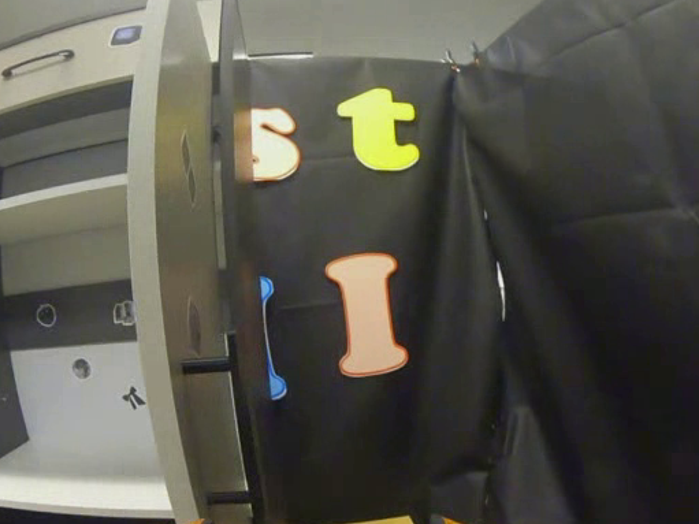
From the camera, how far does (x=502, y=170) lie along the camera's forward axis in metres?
0.953

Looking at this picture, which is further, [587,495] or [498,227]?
[498,227]

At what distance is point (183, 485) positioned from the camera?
189mm

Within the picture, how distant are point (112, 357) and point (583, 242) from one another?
880mm

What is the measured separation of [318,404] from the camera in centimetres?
93.2

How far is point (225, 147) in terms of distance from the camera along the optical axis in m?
0.430

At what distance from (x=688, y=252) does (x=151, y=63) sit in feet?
2.104

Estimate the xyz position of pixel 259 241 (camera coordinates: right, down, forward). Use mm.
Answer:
(-199, -55, 959)

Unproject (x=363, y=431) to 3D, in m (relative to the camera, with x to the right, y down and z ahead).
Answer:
(0.035, 0.444, 0.945)

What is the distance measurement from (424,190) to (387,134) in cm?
18.7

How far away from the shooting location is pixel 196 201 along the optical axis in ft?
1.049

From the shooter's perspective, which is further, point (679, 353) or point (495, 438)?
point (495, 438)

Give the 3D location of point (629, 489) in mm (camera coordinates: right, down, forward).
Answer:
(531, 434, 581)

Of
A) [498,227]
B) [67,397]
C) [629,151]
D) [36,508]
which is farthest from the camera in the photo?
[498,227]

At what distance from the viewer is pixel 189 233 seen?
0.929ft

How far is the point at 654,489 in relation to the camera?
20.45 inches

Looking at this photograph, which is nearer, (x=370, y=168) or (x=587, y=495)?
(x=587, y=495)

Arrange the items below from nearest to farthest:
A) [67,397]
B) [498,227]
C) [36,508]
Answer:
1. [36,508]
2. [67,397]
3. [498,227]

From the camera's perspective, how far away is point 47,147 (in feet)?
2.014

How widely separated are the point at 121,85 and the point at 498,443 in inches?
44.38

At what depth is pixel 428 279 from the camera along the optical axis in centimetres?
103.7

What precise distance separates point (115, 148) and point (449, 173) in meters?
0.774

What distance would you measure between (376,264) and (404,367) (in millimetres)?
278
